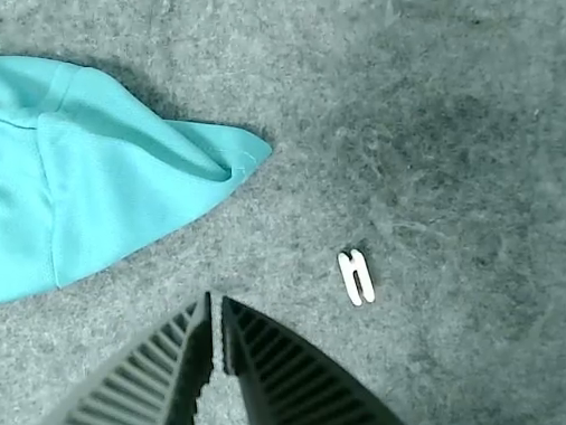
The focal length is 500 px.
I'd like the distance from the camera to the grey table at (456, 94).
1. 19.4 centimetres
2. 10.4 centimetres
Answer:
1.
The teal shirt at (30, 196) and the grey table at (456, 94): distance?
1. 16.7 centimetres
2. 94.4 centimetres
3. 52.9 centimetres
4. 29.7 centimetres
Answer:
1.
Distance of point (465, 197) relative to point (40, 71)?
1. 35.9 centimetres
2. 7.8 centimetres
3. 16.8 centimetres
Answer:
3.
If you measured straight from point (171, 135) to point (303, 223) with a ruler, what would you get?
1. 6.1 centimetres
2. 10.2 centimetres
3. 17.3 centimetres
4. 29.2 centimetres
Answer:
1.
